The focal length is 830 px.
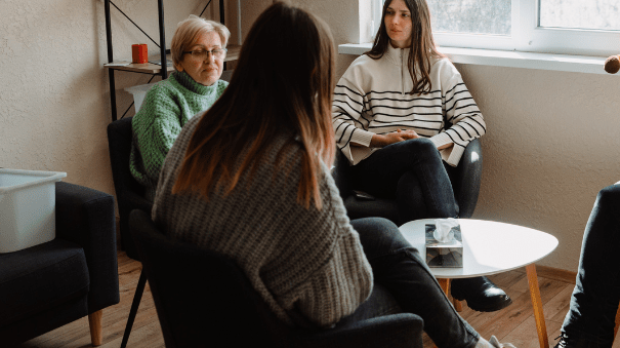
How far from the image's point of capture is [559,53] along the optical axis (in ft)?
11.2

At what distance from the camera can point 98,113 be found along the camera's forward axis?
3.80m

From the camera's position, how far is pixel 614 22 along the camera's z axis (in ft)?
10.7

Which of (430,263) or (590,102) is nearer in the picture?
(430,263)

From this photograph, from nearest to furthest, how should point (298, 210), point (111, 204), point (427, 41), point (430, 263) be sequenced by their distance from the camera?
point (298, 210) < point (430, 263) < point (111, 204) < point (427, 41)

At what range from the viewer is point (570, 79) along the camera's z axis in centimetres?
322

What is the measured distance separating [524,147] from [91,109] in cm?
190

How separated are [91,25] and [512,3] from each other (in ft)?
6.01

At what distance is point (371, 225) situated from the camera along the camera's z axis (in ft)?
6.91

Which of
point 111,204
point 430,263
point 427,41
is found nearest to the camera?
point 430,263

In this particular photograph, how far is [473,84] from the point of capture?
138 inches

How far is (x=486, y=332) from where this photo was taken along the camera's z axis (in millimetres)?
2941

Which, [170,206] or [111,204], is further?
[111,204]

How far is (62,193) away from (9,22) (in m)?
0.91

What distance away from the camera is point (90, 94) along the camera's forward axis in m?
3.74

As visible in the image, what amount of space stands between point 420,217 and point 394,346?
1298mm

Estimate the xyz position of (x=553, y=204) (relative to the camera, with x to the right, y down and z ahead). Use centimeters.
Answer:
(101, 13, 339)

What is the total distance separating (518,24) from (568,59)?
32 centimetres

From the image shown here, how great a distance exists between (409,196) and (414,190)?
29mm

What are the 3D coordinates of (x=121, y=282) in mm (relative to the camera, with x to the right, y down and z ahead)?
(-777, 448, 3523)

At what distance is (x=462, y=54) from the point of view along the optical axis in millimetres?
3494

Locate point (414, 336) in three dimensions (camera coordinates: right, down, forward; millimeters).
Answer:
(219, 338, 1741)

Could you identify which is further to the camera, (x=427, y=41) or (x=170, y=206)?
(x=427, y=41)
